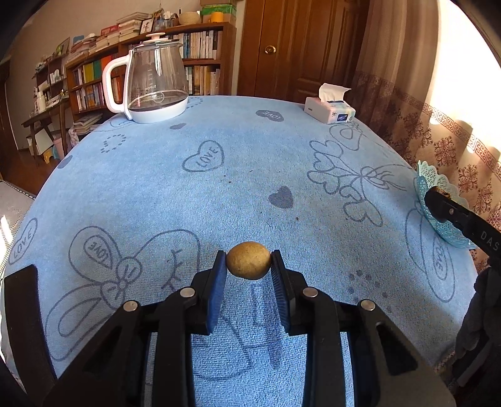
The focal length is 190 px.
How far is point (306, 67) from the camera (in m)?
1.052
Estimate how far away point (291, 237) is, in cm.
18.7
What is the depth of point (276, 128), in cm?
36.2
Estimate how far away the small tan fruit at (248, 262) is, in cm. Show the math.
Actual size ~ 2.4 cm
Opposite edges: (248, 241), (248, 279)
Size in pixels = 279 - 241 = 38 px
Depth = focal length * actual size / size in pixels = 190 * 2.4 / 38 = 12.0 cm
